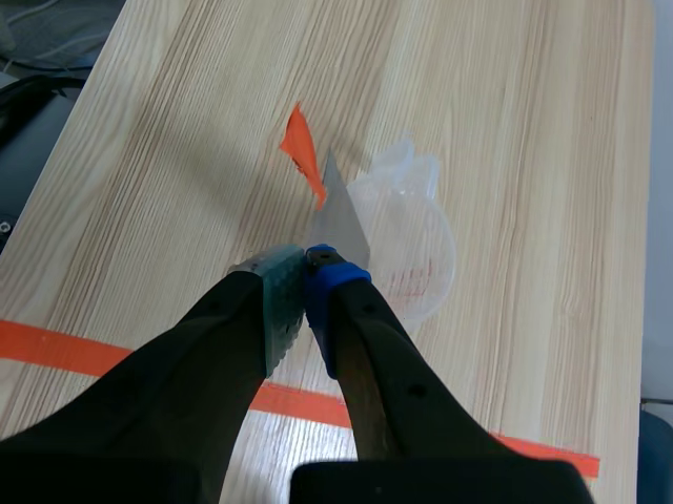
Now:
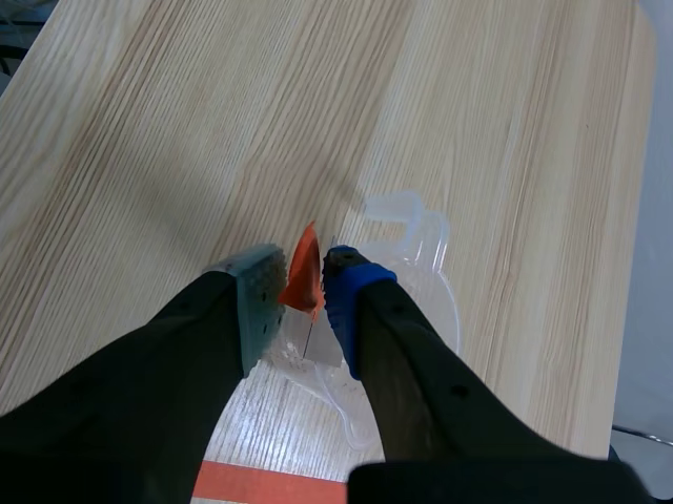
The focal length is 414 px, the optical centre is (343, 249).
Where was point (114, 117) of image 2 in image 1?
[161, 104]
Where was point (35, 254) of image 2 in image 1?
[110, 210]
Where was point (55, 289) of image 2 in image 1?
[126, 236]
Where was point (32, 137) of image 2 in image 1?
[103, 122]
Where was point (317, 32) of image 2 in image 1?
[317, 27]
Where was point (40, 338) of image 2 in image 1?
[117, 274]
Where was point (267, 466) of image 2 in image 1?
[306, 387]
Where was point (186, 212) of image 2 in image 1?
[222, 175]
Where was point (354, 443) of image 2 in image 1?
hidden
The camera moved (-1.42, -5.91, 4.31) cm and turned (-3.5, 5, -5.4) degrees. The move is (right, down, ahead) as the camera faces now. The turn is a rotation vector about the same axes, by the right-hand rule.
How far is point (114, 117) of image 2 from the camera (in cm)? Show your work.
In image 1: (161, 104)
Lens distortion: small
With the camera's turn undone = (161, 104) rotated by (3.5, -5, 5.4) degrees = (128, 48)
Disparity in y = 48 - 117 = -69 px
Pixels from centre = 48 - 249 = -201 px
Depth = (focal length * move down - pixels from centre * move ahead) / disparity = (414 * (-5.91) - (-201) * 4.31) / (-69) = (-2446.74 - (-866.31)) / (-69) = -1580.43 / (-69) = 22.9 cm
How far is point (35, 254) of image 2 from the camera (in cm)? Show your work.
In image 1: (110, 210)
Lens distortion: small
With the camera's turn undone = (110, 210) rotated by (3.5, -5, 5.4) degrees = (64, 156)
Disparity in y = 156 - 254 = -98 px
Pixels from centre = 156 - 249 = -93 px
Depth = (focal length * move down - pixels from centre * move ahead) / disparity = (414 * (-5.91) - (-93) * 4.31) / (-98) = (-2446.74 - (-400.83)) / (-98) = -2045.91 / (-98) = 20.9 cm
